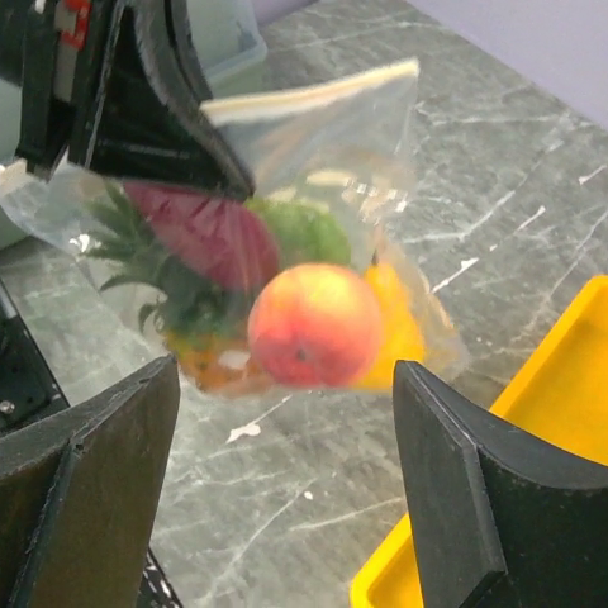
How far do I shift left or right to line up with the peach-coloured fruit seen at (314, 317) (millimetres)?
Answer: 9 mm right.
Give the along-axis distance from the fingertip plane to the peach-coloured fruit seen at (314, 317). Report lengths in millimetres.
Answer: 96 mm.
